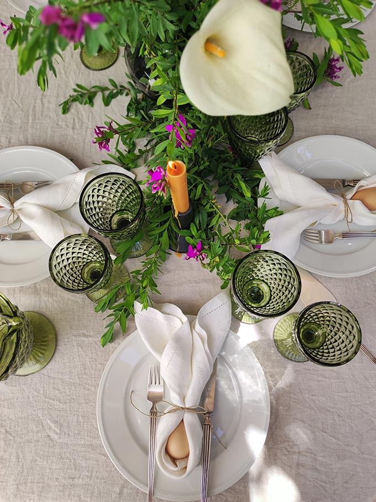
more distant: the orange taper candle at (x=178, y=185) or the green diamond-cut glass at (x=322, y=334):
The green diamond-cut glass.
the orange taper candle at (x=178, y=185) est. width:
22 mm.
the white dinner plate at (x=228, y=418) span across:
258 mm.
